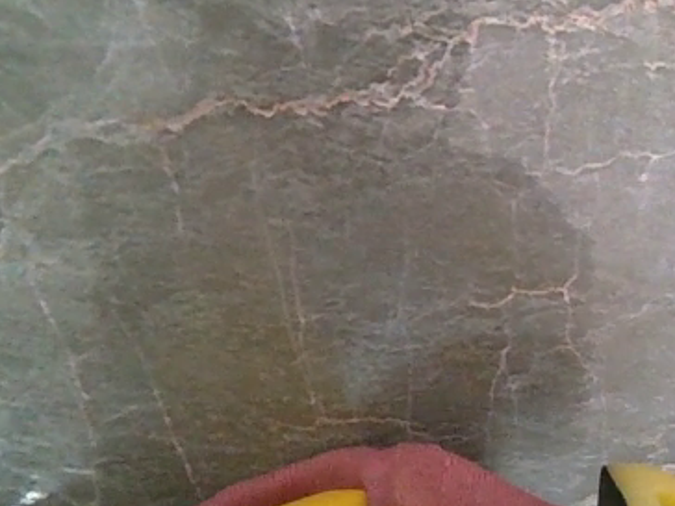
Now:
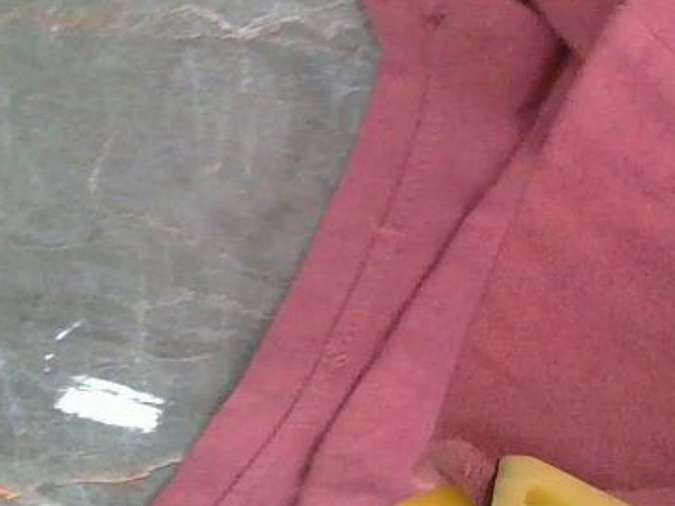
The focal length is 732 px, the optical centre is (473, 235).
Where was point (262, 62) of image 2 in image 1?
out of view
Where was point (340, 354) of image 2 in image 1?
out of view
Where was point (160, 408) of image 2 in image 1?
out of view
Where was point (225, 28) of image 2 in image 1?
out of view
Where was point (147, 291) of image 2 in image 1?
out of view
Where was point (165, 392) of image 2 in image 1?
out of view
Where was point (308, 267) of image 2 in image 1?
out of view
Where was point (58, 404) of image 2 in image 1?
out of view
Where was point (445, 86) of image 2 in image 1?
out of view
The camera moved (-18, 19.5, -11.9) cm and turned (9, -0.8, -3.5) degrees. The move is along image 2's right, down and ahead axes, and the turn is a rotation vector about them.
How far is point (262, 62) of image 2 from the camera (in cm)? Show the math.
In image 1: out of view, so can't triangulate
Estimated depth ≈ 19.2 cm
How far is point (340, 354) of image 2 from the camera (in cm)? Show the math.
In image 1: out of view, so can't triangulate
Estimated depth ≈ 21.1 cm
